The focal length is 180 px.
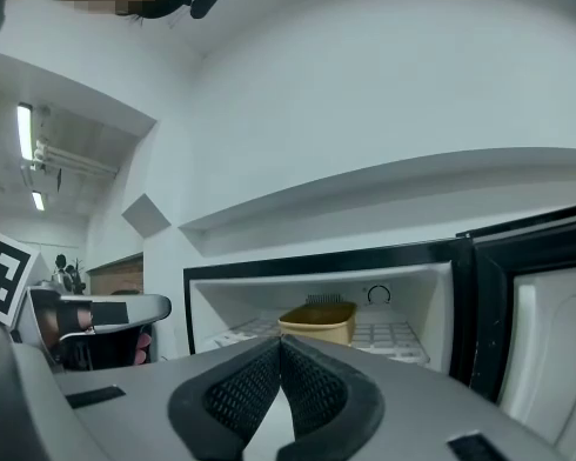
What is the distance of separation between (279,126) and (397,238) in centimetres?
57.4

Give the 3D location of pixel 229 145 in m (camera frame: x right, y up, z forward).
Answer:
(-0.252, 0.377, 0.730)

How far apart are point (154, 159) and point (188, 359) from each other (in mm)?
1011

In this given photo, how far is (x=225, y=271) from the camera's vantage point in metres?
0.26

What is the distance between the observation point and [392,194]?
1.832 feet

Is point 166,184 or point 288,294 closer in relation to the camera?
point 288,294

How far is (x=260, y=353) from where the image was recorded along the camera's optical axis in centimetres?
8.1

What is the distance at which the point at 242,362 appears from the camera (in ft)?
0.23

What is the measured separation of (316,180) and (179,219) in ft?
2.28

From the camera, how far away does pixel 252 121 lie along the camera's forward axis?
2.287 ft

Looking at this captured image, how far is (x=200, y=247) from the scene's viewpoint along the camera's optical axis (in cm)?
89.5

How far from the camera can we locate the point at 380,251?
17.1cm

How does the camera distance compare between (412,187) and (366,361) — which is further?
(412,187)

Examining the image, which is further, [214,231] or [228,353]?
[214,231]

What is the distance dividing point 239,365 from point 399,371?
7.1 centimetres

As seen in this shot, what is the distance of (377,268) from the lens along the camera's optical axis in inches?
6.67

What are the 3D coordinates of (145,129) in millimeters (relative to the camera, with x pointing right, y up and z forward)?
(-907, 669, 891)

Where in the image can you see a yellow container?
[316, 321]
